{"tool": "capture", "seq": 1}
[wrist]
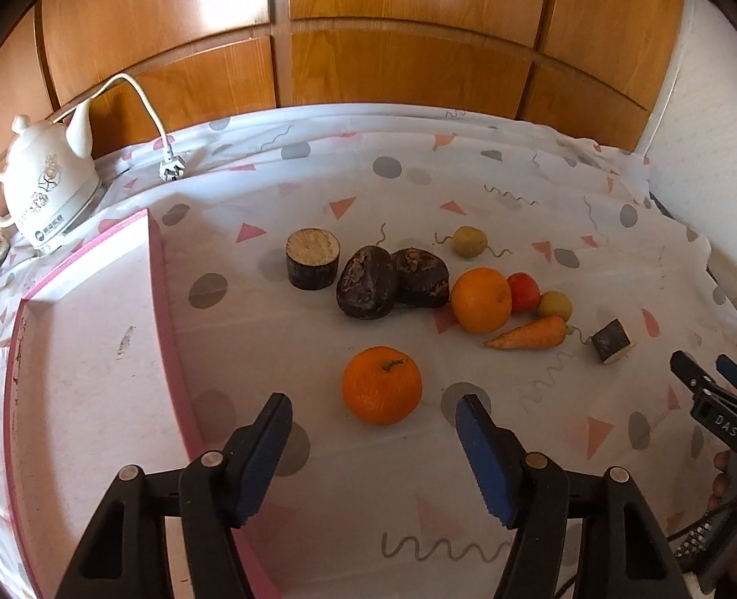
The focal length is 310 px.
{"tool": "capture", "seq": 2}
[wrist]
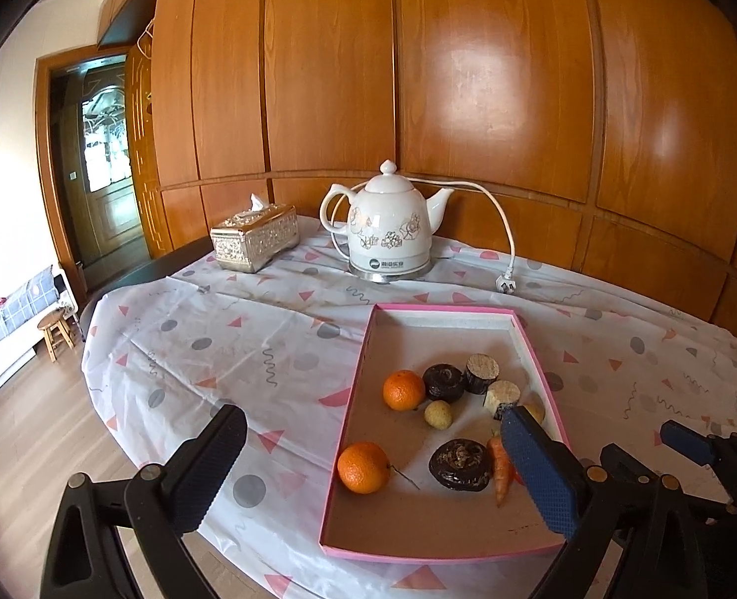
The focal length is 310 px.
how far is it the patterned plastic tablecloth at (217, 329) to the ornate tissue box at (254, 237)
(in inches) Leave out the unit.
8.7
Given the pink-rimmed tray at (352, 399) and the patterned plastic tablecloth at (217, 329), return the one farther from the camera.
patterned plastic tablecloth
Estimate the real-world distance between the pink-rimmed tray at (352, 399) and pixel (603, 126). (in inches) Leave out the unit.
22.8
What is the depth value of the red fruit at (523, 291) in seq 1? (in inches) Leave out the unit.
7.5
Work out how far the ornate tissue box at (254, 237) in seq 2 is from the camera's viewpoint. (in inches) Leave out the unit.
21.9
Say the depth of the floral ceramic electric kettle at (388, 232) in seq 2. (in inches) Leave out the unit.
18.6
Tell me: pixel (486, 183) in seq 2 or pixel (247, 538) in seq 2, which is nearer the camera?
pixel (247, 538) in seq 2
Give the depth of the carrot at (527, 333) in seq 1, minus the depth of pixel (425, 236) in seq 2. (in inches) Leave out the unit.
-12.6
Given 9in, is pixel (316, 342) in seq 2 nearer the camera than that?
No.
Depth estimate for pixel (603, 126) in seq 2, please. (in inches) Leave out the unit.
13.6
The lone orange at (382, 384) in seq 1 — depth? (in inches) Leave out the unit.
5.2
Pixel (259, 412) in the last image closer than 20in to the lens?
Yes.
